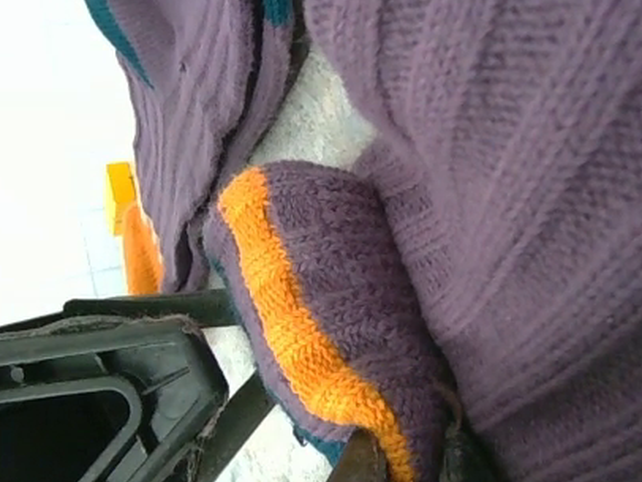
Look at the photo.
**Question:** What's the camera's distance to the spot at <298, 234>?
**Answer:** 9.7 centimeters.

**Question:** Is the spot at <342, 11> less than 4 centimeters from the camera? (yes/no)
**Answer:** No.

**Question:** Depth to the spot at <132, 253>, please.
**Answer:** 38.1 centimeters.

